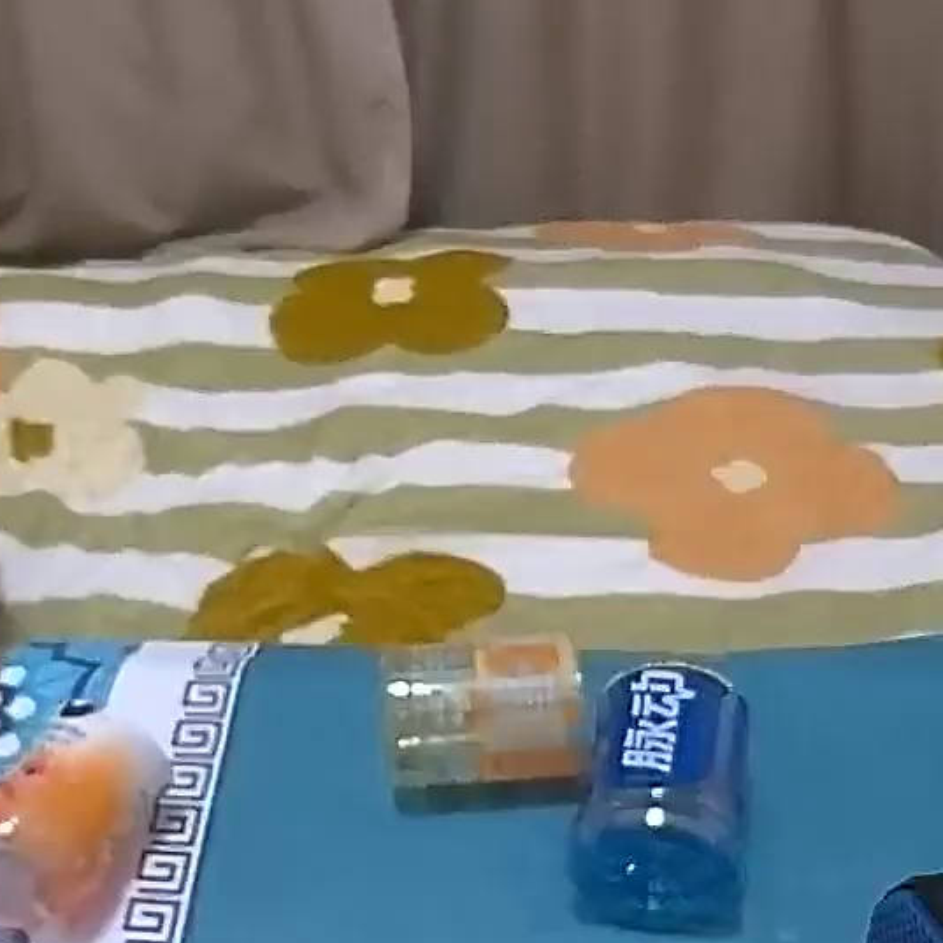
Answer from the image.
**For a person standing opposite the camera and facing it, which side of the blue cup at (662, 801) is the orange cup at (65, 827) on from their point of view, left or right?
A: right
B: left**
A: right

**If the picture were mirrored vertically, on which side of the blue cup at (662, 801) would the orange cup at (65, 827) show up, right or left?
A: left
B: right**
A: left

